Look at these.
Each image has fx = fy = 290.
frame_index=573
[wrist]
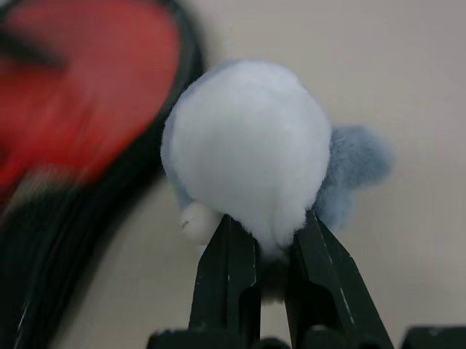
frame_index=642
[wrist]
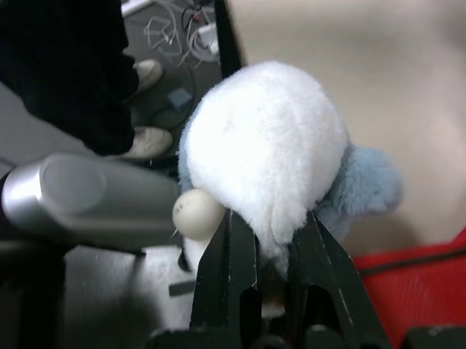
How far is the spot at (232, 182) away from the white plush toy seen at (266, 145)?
It's about 1.3 centimetres.
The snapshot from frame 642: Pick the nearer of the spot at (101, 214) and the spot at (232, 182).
Pretty sure it's the spot at (232, 182).
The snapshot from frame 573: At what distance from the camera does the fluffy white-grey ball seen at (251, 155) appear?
Somewhere near 6.7 centimetres.
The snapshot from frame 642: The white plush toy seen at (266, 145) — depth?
Roughly 7.2 centimetres.
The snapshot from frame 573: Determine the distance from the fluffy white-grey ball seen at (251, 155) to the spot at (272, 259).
Best guess: 2.5 centimetres.
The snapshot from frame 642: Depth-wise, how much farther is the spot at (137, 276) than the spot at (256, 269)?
Depth difference is 84.8 centimetres.
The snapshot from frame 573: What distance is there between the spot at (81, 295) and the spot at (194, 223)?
Estimated: 9.6 centimetres.
